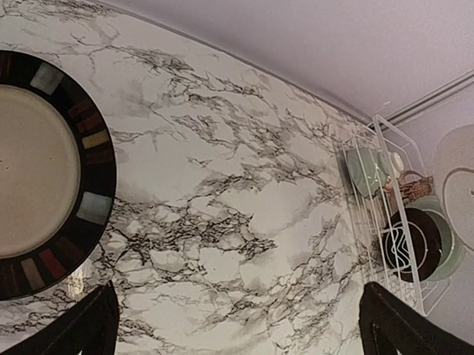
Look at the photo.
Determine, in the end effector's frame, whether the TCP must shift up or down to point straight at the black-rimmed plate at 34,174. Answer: Down.
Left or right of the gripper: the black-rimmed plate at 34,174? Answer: Left.
